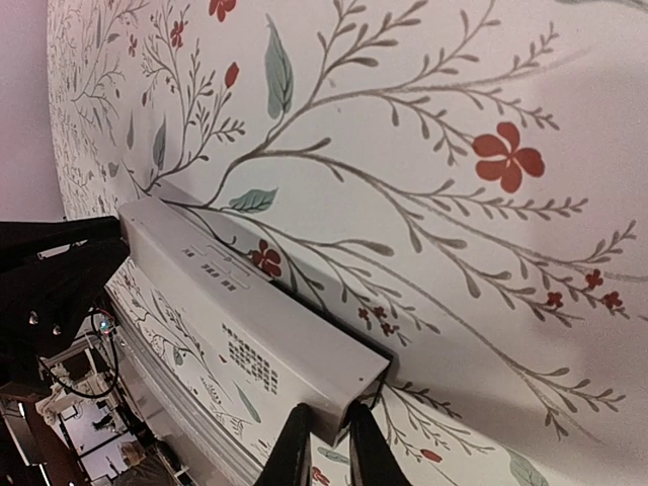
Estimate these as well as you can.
The distance from the camera to the point at x=410, y=401 is 4 in.
The camera sees the point at x=179, y=405 at a depth of 13 in.
The estimated distance from the point at x=43, y=78 to the remote near x=253, y=324 is 25 in.
Of the point at x=463, y=147 and the remote near x=253, y=324, the camera is farther from the remote near x=253, y=324.
